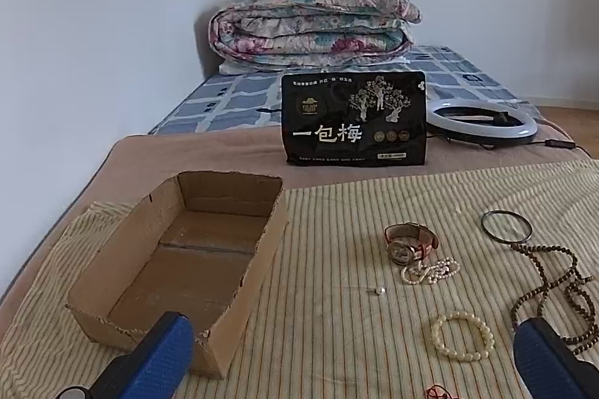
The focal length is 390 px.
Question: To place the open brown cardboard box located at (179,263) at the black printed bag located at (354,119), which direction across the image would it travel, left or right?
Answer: Right

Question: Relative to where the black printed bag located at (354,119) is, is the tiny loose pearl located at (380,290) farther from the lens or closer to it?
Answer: Closer

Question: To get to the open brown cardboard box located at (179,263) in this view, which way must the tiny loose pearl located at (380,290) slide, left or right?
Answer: Left

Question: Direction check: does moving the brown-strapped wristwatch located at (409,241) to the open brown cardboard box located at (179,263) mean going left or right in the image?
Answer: Left

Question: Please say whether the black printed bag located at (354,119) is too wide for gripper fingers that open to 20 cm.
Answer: No

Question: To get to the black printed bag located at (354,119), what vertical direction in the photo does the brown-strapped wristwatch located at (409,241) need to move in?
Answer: Up

